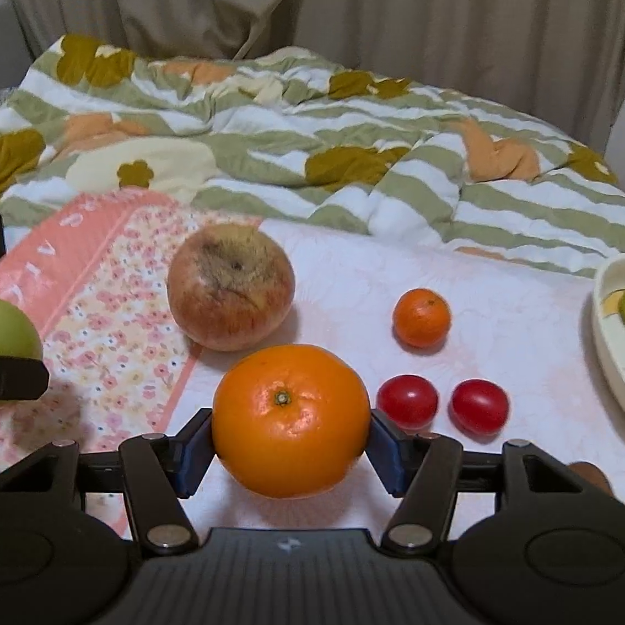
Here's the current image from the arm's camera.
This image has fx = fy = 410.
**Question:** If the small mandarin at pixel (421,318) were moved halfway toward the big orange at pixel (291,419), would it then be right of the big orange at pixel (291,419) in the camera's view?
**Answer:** yes

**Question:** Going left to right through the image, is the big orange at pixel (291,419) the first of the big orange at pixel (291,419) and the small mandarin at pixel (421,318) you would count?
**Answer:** yes

